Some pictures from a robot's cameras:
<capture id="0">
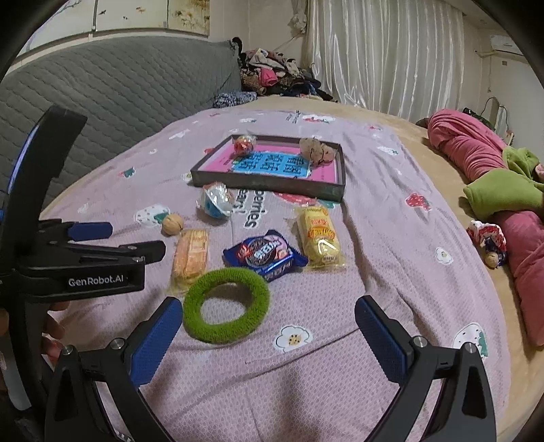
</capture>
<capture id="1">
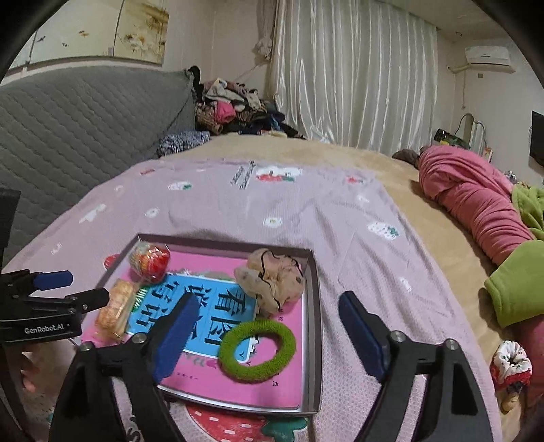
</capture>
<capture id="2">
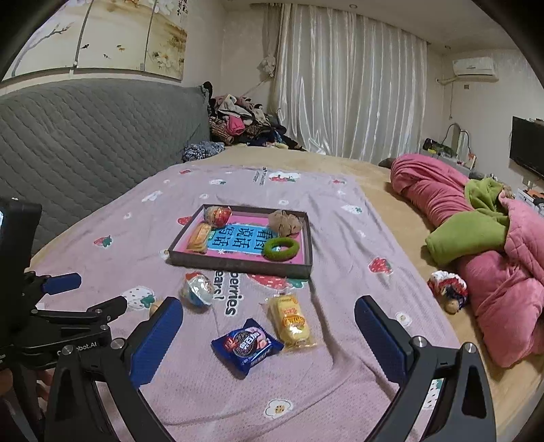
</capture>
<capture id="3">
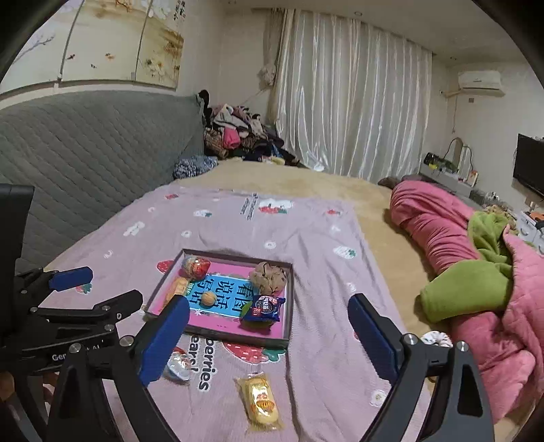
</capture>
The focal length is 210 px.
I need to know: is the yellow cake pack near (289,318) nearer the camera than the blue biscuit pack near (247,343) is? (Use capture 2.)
no

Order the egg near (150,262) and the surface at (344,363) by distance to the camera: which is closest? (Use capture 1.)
the surface at (344,363)

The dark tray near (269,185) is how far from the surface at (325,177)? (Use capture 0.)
126 mm

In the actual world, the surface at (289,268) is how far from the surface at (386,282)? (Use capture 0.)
115 mm

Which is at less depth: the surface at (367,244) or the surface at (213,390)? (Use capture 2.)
the surface at (213,390)

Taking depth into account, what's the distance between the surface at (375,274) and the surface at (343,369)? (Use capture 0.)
114 mm

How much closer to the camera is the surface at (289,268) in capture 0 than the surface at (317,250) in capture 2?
251 mm

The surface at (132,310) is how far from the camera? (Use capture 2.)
293 mm

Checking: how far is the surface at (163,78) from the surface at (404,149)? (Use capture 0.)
1139 mm

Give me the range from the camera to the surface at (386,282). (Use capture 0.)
208 mm

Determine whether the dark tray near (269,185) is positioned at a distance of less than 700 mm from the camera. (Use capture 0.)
yes

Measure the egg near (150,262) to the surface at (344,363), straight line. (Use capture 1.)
277 mm

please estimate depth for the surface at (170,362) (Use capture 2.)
226 mm

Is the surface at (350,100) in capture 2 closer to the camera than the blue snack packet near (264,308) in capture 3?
no

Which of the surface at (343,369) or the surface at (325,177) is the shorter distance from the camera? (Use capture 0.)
the surface at (343,369)

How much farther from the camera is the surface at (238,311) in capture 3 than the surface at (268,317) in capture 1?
183 mm

